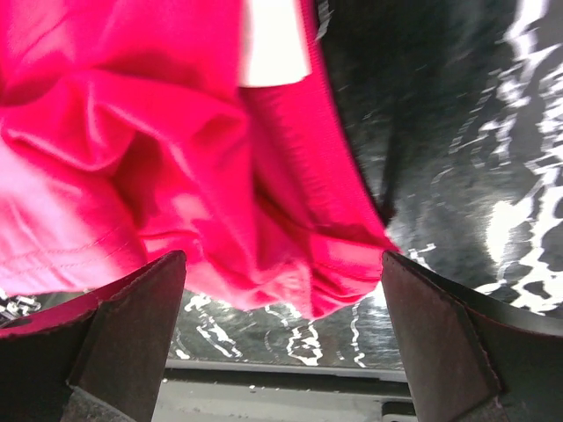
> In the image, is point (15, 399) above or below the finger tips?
below
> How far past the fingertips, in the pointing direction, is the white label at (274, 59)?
0.018 m
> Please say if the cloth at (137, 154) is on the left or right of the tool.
left
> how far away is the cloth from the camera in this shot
0.119 m
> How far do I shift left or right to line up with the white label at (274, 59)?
left by 0.001 m
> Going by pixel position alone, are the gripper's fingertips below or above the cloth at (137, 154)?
below
